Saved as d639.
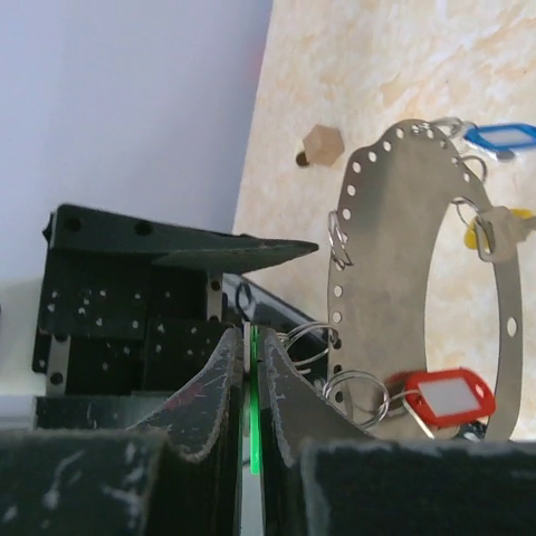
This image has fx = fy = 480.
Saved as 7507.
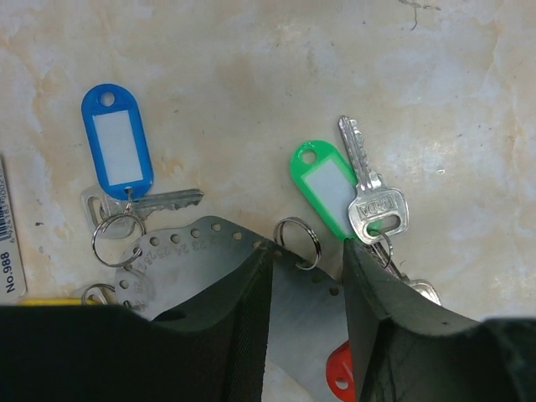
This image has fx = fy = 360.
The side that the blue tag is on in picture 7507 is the left.
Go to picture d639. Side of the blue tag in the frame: right.
